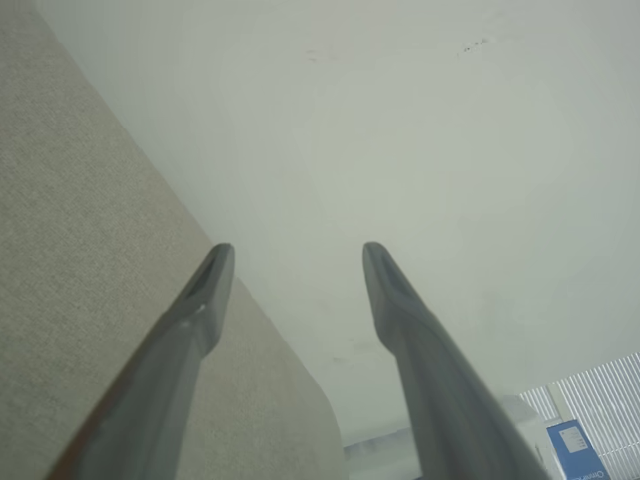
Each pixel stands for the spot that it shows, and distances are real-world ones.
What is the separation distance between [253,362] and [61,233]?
278 millimetres

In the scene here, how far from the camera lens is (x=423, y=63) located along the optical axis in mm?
539

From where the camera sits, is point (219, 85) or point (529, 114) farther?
point (529, 114)

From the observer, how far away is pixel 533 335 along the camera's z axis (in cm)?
95.3

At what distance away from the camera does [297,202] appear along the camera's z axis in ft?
2.109

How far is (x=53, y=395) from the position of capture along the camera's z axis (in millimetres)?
177

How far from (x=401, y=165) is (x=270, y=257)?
32.9 centimetres

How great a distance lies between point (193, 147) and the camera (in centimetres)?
55.3

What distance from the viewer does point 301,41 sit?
0.493 metres

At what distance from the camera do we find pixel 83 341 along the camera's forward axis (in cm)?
20.8

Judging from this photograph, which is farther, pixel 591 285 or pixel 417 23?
pixel 591 285

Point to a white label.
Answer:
[571,441]

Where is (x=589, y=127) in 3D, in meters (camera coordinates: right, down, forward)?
(0.542, -0.226, 0.650)

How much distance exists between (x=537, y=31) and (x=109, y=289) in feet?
2.360

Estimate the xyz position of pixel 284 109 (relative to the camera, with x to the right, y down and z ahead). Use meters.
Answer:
(-0.061, -0.221, 0.544)

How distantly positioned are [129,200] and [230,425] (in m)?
0.244

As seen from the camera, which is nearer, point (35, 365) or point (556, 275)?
point (35, 365)

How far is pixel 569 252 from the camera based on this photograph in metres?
0.835
